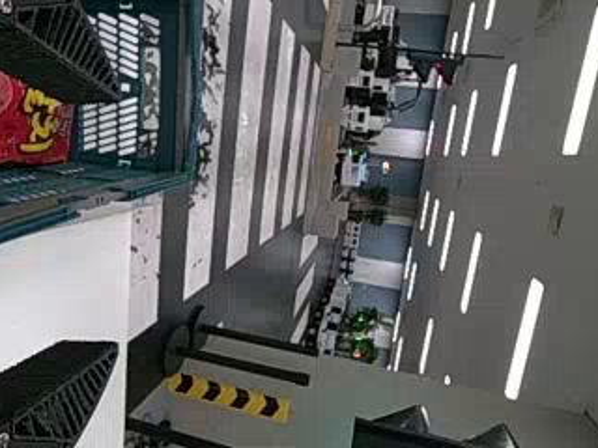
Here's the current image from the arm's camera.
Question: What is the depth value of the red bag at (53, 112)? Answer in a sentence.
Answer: In this image, the depth of the red bag at (53, 112) is roughly 0.37m.

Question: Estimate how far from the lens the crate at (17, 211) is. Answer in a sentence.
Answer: The camera sees the crate at (17, 211) at a depth of 0.25m.

